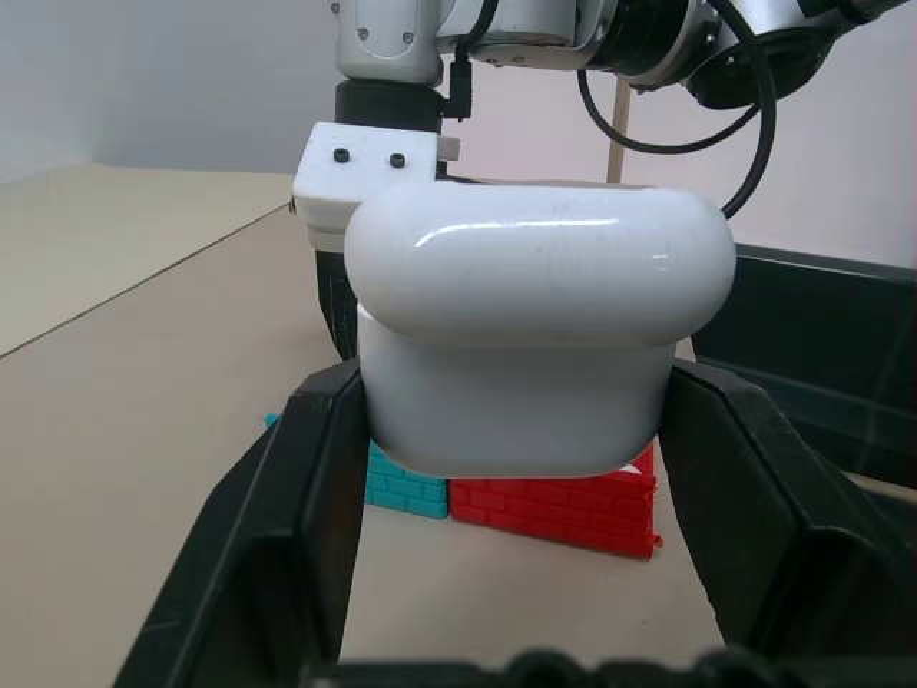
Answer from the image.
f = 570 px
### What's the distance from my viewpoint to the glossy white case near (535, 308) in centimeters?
7.0

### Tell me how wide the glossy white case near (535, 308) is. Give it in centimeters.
4.8

